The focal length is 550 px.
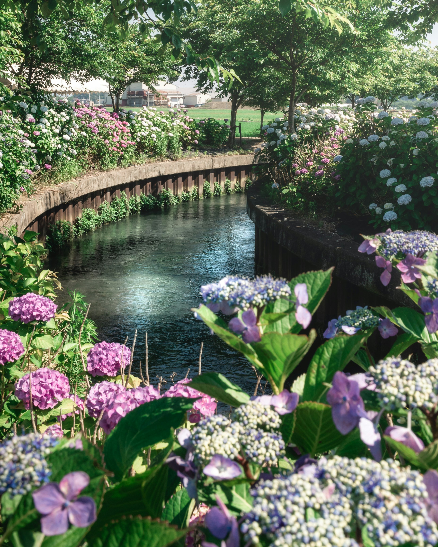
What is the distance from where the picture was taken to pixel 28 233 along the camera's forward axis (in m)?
4.62

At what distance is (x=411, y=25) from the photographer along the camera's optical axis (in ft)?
42.7

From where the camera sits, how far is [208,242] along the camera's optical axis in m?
12.0

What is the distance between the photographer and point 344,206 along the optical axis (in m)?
7.45

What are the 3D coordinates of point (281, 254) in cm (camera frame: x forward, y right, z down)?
(775, 89, -27)

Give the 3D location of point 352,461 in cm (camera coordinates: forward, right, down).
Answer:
(60, 14, 20)

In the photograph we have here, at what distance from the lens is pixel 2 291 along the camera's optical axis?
3602 mm

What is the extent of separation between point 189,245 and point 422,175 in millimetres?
6165

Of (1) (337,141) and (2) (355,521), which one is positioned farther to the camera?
(1) (337,141)

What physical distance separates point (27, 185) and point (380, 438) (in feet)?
31.1

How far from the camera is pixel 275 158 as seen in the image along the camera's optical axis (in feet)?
37.2

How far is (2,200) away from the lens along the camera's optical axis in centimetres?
760

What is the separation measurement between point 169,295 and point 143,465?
22.6 ft

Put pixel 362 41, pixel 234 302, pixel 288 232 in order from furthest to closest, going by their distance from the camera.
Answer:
pixel 362 41 > pixel 288 232 > pixel 234 302

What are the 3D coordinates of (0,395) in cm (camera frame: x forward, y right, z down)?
(276, -106, 59)

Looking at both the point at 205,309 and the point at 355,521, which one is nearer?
the point at 355,521

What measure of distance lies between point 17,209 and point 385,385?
797 centimetres

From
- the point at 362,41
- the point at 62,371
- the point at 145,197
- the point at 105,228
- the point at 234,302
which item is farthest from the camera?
the point at 362,41

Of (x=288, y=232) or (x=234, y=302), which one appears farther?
(x=288, y=232)

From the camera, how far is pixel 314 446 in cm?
85

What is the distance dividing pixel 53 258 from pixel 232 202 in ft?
26.4

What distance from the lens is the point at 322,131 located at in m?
10.1

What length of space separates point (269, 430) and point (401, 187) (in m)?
5.68
